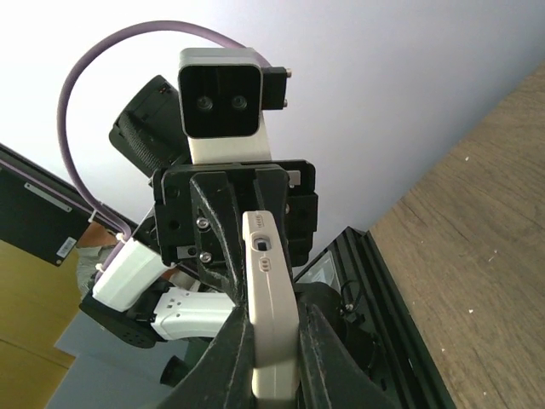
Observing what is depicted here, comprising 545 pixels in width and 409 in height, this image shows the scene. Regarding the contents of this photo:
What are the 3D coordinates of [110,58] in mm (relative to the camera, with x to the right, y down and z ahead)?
(-278, -253, 571)

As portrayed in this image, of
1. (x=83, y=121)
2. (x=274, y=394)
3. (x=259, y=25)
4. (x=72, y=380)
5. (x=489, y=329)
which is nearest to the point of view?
(x=274, y=394)

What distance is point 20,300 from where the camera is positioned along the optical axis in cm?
300.0

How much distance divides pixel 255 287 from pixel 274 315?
10mm

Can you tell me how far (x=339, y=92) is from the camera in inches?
23.61

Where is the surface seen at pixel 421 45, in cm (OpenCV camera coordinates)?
(25.8, -27.1, 56.1)

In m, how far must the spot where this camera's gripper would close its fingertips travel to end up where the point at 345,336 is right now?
0.370

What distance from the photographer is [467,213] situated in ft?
1.518

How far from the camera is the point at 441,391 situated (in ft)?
1.170

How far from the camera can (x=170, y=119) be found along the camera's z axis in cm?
25.1

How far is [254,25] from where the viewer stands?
1.797 ft

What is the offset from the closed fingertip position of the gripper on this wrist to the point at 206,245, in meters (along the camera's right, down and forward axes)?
(-0.034, -0.013, 0.074)

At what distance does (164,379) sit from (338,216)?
3078 millimetres

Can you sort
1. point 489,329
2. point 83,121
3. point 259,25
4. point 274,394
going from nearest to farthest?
point 274,394
point 489,329
point 259,25
point 83,121

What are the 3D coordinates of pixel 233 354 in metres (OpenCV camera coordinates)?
(-0.007, 0.029, 0.063)

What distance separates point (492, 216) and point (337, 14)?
39.0cm

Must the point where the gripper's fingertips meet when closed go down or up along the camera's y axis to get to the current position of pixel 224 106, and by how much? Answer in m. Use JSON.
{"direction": "up", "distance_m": 0.088}

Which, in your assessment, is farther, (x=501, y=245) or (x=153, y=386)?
(x=153, y=386)

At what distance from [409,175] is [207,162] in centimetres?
57.6

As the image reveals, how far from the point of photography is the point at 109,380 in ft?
9.880

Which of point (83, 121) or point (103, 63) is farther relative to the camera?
point (83, 121)

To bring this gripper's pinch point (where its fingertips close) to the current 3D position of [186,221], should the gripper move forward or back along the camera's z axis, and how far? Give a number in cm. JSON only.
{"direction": "forward", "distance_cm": 10.2}

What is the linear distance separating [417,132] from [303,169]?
50.6cm

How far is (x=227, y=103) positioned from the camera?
0.180m

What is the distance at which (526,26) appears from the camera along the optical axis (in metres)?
0.546

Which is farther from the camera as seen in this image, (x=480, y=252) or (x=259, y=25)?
(x=259, y=25)

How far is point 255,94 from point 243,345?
143mm
